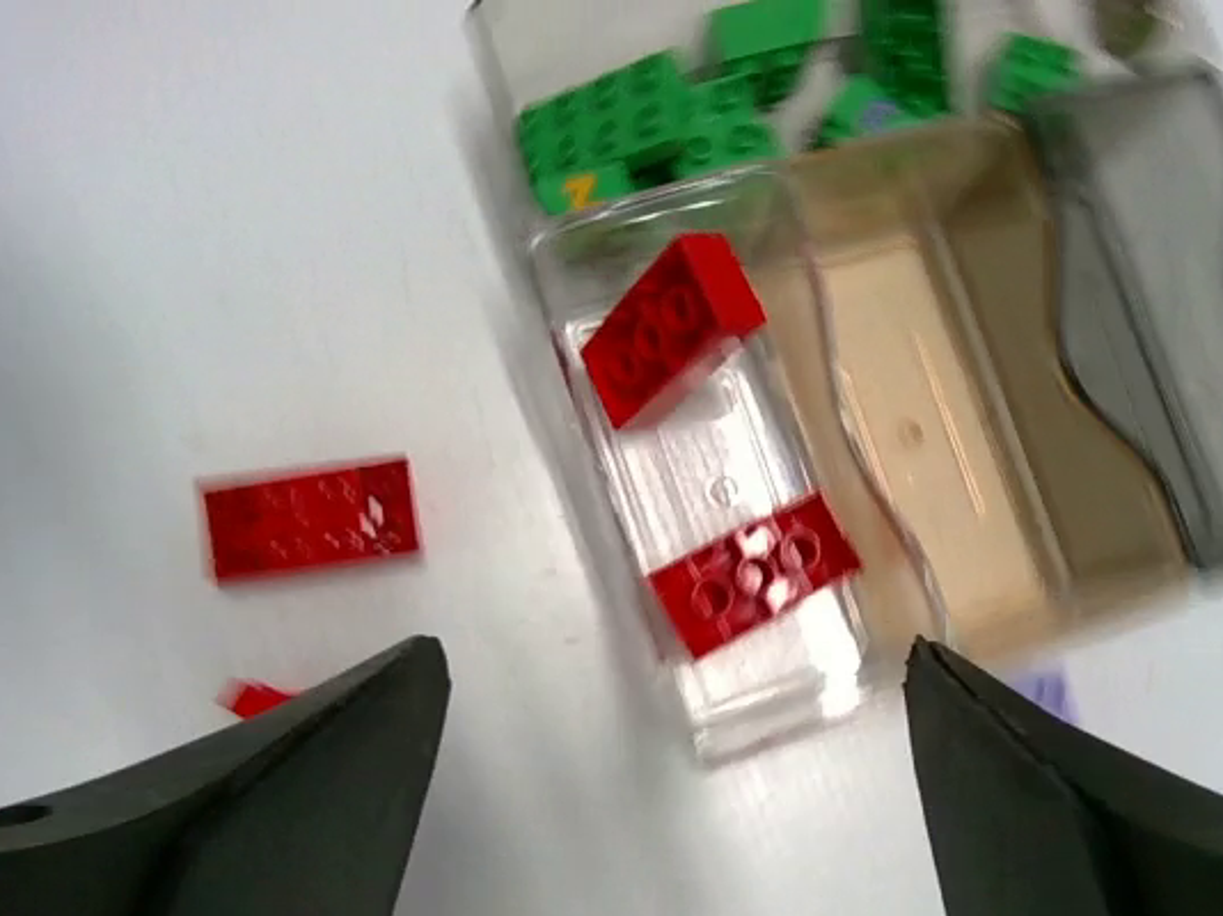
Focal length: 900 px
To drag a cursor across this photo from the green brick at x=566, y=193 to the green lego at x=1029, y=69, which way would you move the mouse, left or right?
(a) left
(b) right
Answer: b
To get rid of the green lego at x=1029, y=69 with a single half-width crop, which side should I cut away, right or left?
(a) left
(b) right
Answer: b
